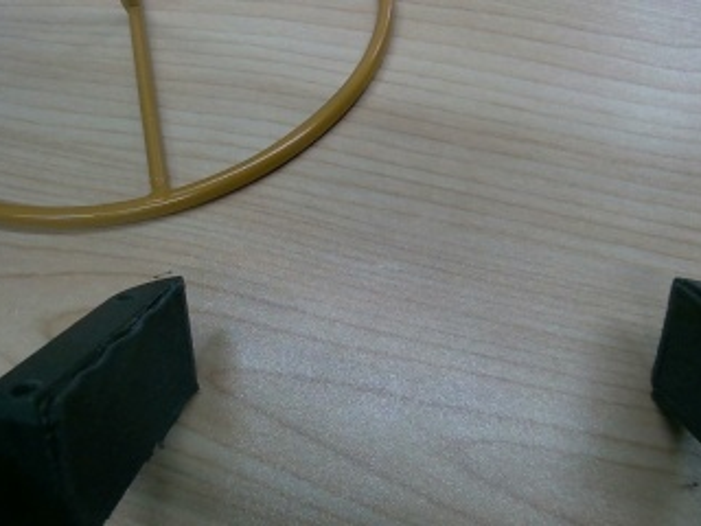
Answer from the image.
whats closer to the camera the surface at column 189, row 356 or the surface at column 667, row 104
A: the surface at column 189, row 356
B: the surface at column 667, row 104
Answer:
A: the surface at column 189, row 356
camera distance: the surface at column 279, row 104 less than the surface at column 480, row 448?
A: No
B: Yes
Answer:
A: No
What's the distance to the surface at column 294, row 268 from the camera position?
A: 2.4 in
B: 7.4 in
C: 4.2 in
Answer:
C: 4.2 in
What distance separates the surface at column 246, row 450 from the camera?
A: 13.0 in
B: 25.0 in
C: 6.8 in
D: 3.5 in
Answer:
D: 3.5 in
